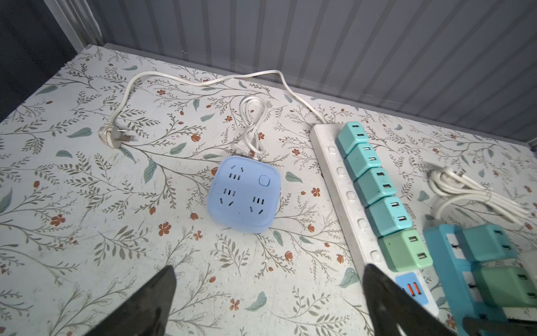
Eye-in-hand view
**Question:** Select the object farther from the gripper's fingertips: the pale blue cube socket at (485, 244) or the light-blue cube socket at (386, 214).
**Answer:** the pale blue cube socket

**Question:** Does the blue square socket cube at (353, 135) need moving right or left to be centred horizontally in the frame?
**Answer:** left

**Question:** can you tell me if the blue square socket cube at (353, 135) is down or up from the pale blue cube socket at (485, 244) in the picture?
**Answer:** up

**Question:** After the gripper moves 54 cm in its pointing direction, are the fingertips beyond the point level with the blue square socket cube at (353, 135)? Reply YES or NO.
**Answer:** YES

